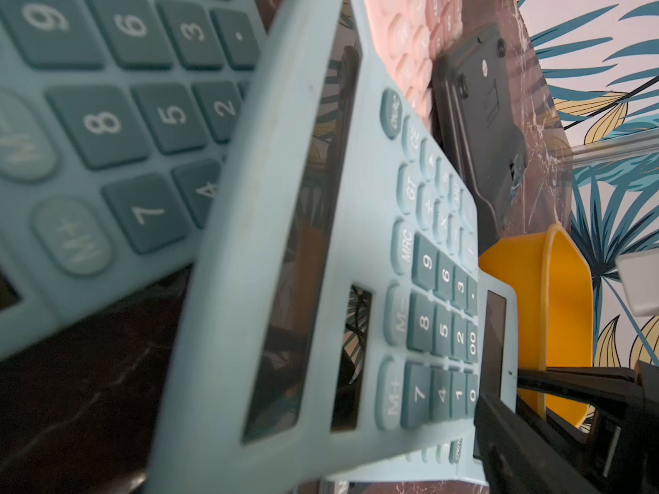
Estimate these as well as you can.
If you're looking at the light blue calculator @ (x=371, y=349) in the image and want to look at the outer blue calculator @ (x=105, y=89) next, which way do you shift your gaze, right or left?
left

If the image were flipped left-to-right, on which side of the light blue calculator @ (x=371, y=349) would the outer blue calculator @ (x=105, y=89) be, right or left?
right

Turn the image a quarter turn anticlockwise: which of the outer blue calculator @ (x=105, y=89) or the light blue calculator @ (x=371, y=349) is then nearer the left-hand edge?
the outer blue calculator

